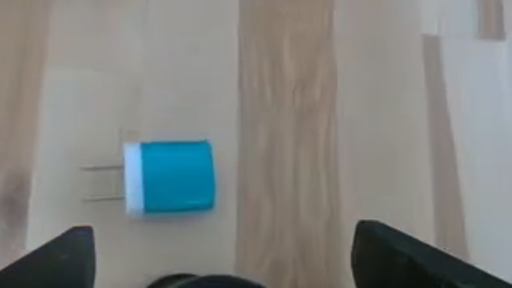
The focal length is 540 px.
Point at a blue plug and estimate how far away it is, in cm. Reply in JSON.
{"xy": [170, 177], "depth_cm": 20.4}
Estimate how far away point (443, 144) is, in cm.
24.7
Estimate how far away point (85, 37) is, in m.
0.243
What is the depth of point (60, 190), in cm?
22.7
